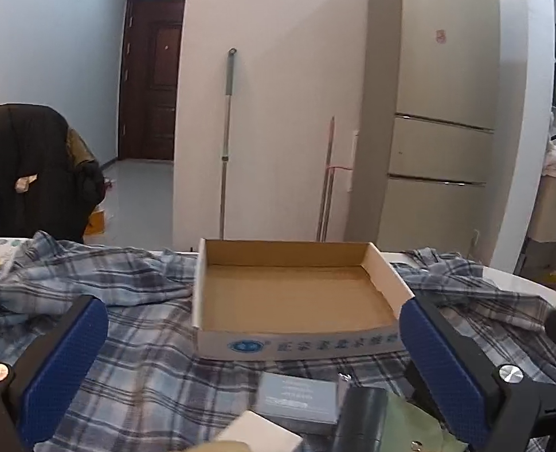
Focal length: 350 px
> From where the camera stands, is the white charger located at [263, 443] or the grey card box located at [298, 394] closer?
the white charger
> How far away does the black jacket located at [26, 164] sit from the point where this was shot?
1174 millimetres
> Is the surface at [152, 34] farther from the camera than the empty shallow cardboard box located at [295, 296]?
yes
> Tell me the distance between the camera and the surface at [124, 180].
3398 millimetres
